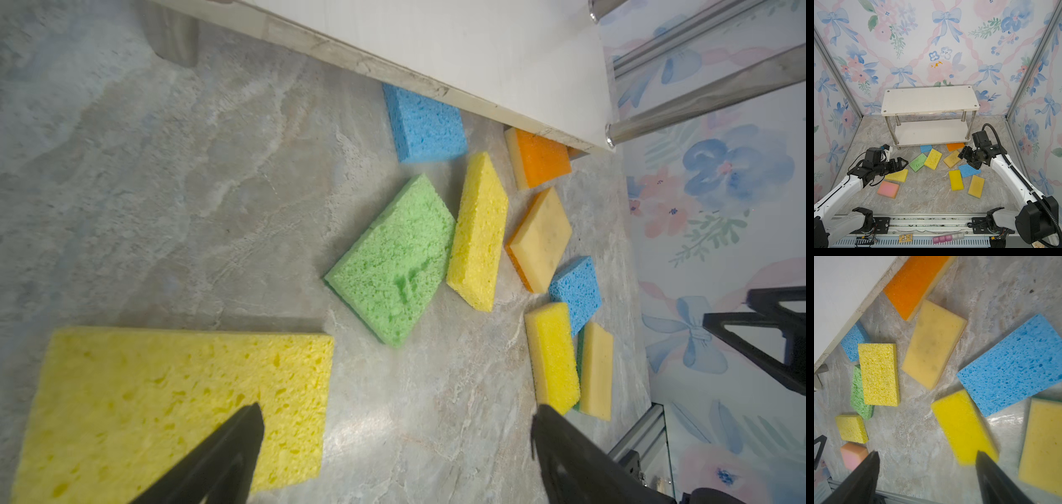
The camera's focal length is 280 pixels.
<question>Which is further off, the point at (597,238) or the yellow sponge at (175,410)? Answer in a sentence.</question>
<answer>Of the point at (597,238) and the yellow sponge at (175,410), the one sitting further away is the point at (597,238).</answer>
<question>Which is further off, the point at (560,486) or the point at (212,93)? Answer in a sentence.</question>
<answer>Of the point at (560,486) and the point at (212,93), the one sitting further away is the point at (212,93).</answer>
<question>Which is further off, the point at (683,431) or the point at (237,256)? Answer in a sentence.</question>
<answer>Of the point at (683,431) and the point at (237,256), the one sitting further away is the point at (683,431).</answer>
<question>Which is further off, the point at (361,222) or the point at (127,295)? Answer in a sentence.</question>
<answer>Of the point at (361,222) and the point at (127,295), the one sitting further away is the point at (361,222).</answer>
